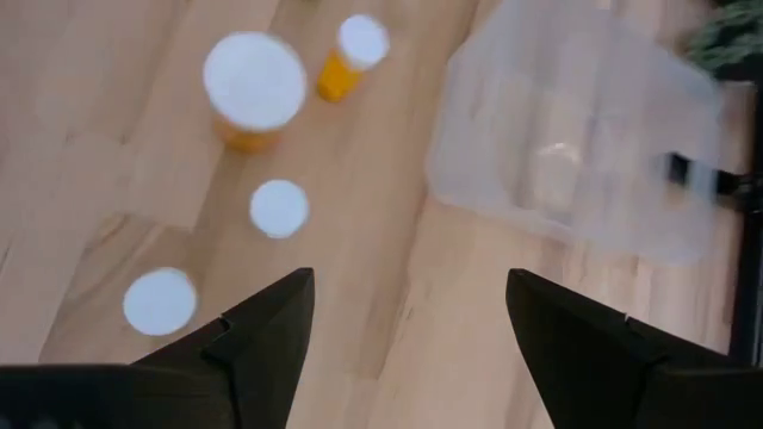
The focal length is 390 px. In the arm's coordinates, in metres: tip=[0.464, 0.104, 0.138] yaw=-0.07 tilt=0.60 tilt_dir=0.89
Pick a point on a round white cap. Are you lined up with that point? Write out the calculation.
Round white cap: pixel (160, 297)
Where the gripper would land if lowered straight down: (313, 271)
Offset right in the image ≈ -0.076 m
Offset up in the image ≈ -0.009 m
Image right, in the arm's axes = (cos(yaw), sin(yaw)) = (cos(-0.07), sin(-0.07)) = (0.998, -0.070)
Image up, in the arm's axes = (-sin(yaw), cos(yaw)) = (0.070, 0.998)
Move = offset right * image right + offset up * image up = -0.076 * (0.998, -0.070) + (-0.009) * (0.070, 0.998) = (-0.076, -0.004) m
Target = tip + move = (0.464, 0.104) + (-0.076, -0.004) = (0.388, 0.100) m
Distance to move = sqrt((-0.076)^2 + (-0.004)^2) = 0.076 m
Lined up (within 0.02 m)? 0.076 >= 0.02, so no
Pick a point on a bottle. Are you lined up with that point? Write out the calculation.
Bottle: pixel (361, 48)
Where the gripper would land if lowered straight down: (313, 271)
Offset right in the image ≈ 0.008 m
Offset up in the image ≈ 0.115 m
Image right, in the arm's axes = (cos(yaw), sin(yaw)) = (cos(-0.07), sin(-0.07)) = (0.998, -0.070)
Image up, in the arm's axes = (-sin(yaw), cos(yaw)) = (0.070, 0.998)
Move = offset right * image right + offset up * image up = 0.008 * (0.998, -0.070) + 0.115 * (0.070, 0.998) = (0.016, 0.114) m
Target = tip + move = (0.464, 0.104) + (0.016, 0.114) = (0.480, 0.218) m
Distance to move = sqrt(0.016^2 + 0.114^2) = 0.115 m
Lined up (within 0.02 m)? 0.115 >= 0.02, so no
